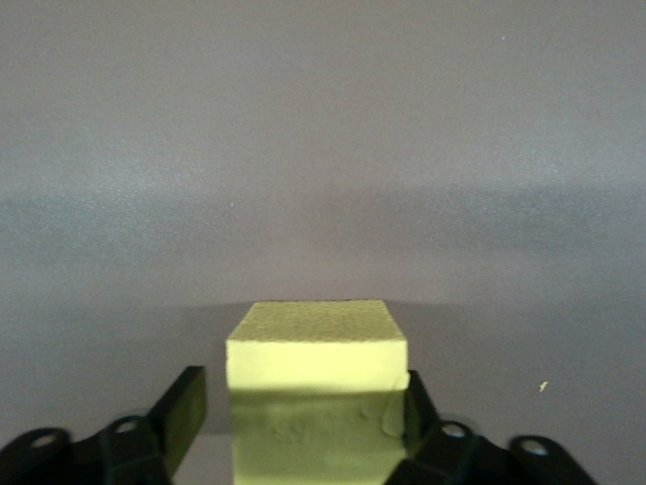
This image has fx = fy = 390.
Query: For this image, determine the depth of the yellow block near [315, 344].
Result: The camera is 12.8 centimetres from the yellow block near [315, 344].
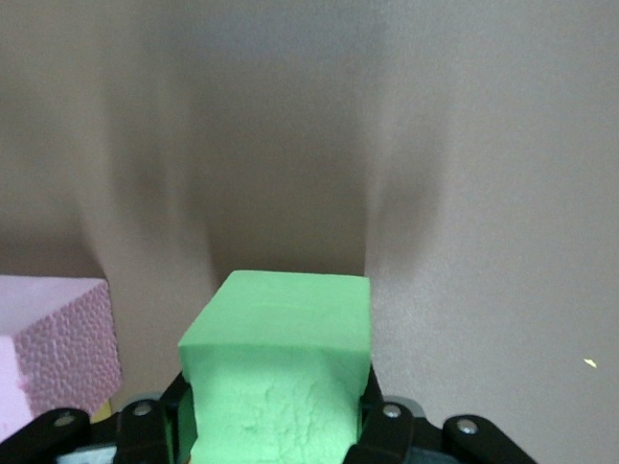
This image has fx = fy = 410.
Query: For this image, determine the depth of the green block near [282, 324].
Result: The camera is 13.2 centimetres from the green block near [282, 324].
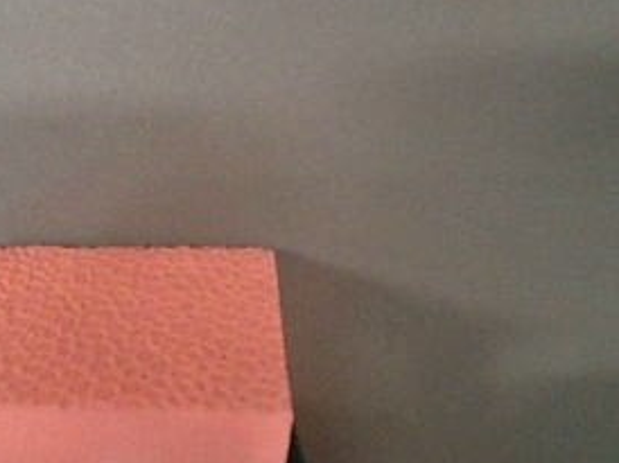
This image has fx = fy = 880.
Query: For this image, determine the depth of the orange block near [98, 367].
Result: The camera is 12.8 centimetres from the orange block near [98, 367].
